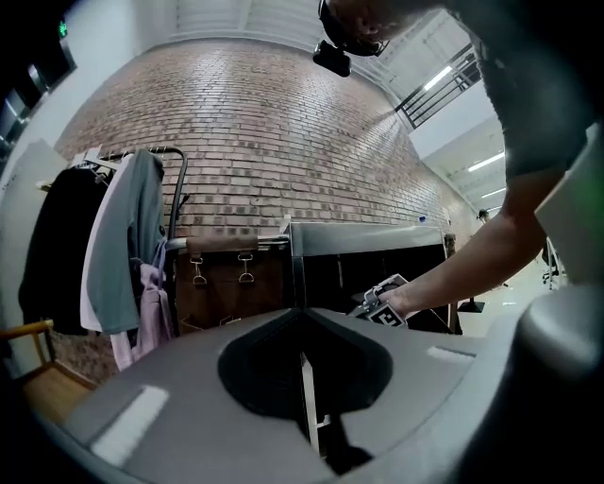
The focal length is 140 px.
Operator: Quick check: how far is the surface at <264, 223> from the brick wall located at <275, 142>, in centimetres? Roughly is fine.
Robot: 61
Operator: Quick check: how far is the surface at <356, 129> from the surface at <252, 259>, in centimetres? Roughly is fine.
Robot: 177
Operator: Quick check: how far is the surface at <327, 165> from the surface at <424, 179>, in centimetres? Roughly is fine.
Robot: 194
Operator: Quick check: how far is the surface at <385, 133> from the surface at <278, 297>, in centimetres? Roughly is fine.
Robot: 239
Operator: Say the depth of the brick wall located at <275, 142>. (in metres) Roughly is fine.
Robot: 0.88
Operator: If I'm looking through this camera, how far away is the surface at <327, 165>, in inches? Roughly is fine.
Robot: 40
